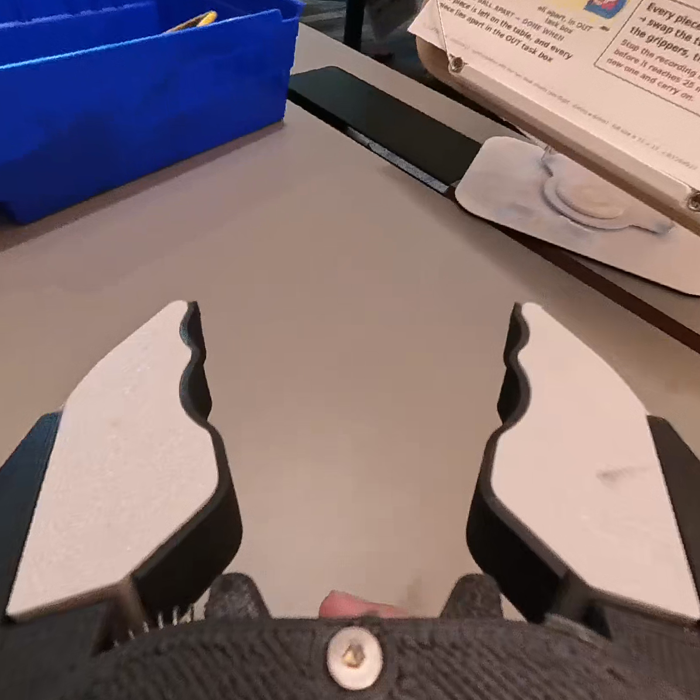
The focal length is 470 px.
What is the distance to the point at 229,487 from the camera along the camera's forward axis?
2.95 inches

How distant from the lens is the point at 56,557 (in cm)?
6.5

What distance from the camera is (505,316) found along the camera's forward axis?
33.0 cm

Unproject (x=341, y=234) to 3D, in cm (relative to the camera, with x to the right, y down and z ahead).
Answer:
(-0.6, -9.2, 36.5)

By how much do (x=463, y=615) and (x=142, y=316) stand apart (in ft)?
0.899

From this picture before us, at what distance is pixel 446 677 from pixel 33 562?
0.054 metres

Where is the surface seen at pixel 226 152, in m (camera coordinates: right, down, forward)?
(-0.110, -0.179, 0.415)

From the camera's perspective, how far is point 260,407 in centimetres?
26.0

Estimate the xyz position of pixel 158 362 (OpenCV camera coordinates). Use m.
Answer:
(-0.040, 0.002, 0.099)

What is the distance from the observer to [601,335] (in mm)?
329

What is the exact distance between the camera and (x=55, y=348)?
267 mm

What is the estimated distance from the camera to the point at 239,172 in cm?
39.8

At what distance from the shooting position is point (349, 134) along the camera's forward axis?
483 mm

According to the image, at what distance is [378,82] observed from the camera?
21.96 inches

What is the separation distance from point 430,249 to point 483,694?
0.341 m
